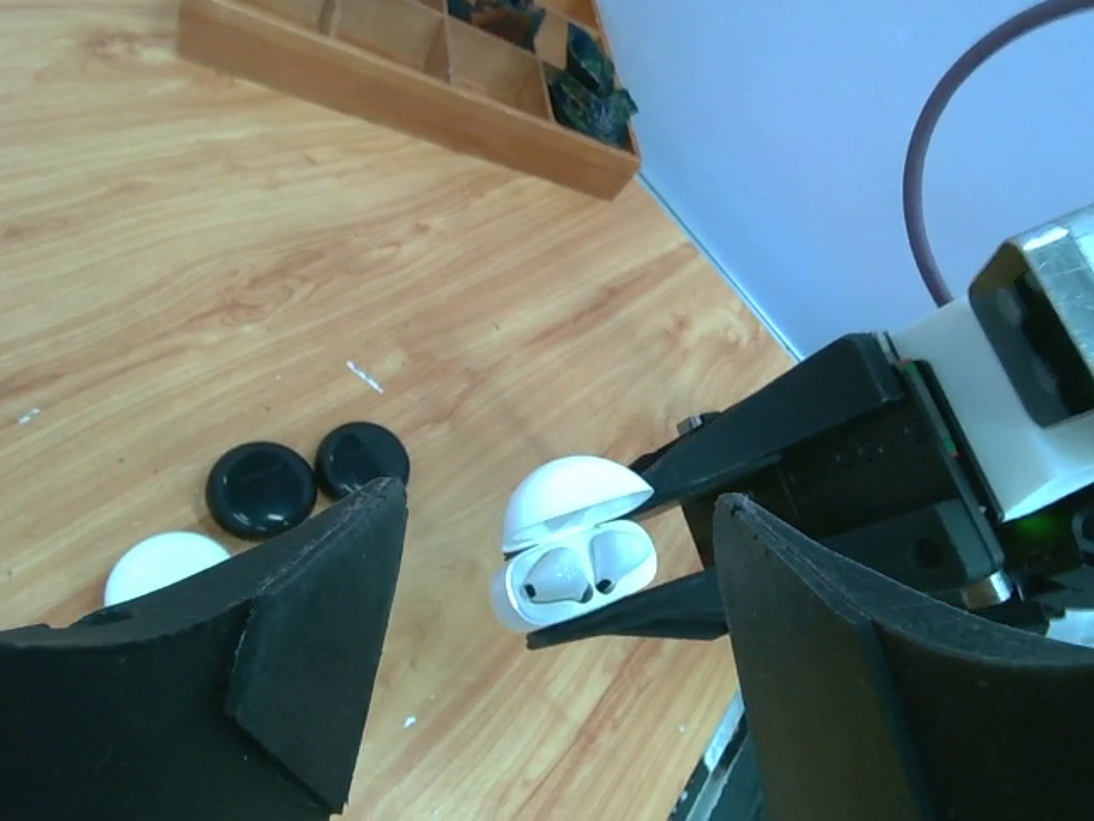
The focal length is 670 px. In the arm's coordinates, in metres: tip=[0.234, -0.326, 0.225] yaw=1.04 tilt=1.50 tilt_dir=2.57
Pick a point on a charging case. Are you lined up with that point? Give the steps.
Charging case: at (575, 556)
Where the gripper would land if it went straight down: (508, 537)
Error right in the picture: about 0.021 m
Error up in the picture: about 0.001 m
Picture right, in the arm's axes = (cos(yaw), sin(yaw)) = (cos(1.04), sin(1.04)) = (0.506, 0.862)
Picture up, in the arm's axes = (-sin(yaw), cos(yaw)) = (-0.862, 0.506)
Move = error right * picture right + error up * picture up = 0.021 * (0.506, 0.862) + 0.001 * (-0.862, 0.506) = (0.010, 0.019) m
Target = tip + move = (0.234, -0.326) + (0.010, 0.019) = (0.244, -0.307) m
Length of the move = sqrt(0.010^2 + 0.019^2) = 0.021 m
Lined up (within 0.02 m)? 0.021 >= 0.02, so no
